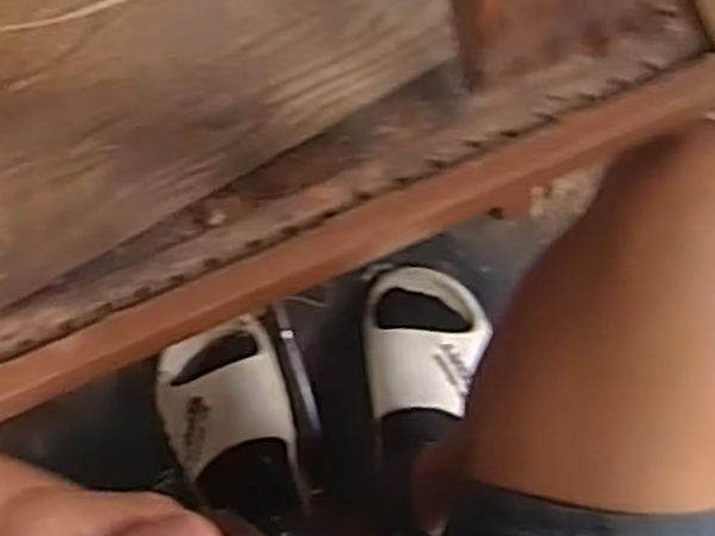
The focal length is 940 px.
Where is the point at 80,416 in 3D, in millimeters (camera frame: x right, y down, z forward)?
(-241, 131, 820)

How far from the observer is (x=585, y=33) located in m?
0.39

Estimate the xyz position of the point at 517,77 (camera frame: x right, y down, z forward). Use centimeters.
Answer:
(6.5, -7.6, 38.4)

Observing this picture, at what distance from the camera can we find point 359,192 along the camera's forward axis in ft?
1.24

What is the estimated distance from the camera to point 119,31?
2.823ft

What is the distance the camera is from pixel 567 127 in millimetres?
376

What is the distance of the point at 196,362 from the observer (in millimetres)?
807

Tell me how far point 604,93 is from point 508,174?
55 millimetres

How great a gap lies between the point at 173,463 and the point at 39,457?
11.9 centimetres

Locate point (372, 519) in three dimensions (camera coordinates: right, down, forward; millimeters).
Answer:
(14, 224, 816)

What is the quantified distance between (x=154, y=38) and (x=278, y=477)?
0.40 m

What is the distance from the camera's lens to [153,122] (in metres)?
0.85

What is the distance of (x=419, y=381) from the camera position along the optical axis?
78.0cm

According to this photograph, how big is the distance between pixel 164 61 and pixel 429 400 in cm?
38.1

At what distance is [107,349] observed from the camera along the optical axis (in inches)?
14.53

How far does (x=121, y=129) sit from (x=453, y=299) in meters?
0.33

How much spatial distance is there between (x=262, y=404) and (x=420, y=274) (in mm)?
177

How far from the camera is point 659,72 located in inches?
15.01
